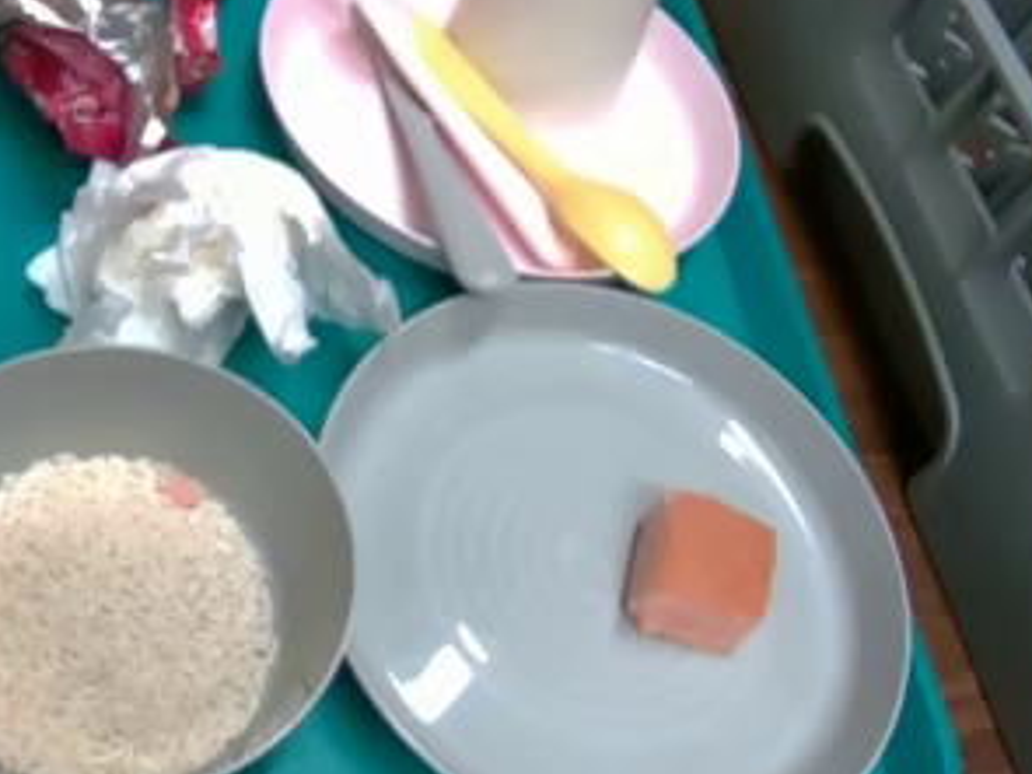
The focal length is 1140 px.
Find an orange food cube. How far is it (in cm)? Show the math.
Position in the image: (701, 562)
Edges: (686, 647), (716, 499)
Apparent span = sqrt((716 - 686)^2 + (647 - 499)^2) = 151 px
Actual span: about 4.5 cm
Depth = focal length * actual span / apparent span = 1140 * 4.5 / 151 = 34.0 cm
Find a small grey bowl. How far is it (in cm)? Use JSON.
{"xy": [134, 404], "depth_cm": 31.2}
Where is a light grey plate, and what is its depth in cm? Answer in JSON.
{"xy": [547, 404], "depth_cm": 37.2}
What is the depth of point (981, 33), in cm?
36.8
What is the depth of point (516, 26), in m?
0.411
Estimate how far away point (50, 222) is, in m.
0.371
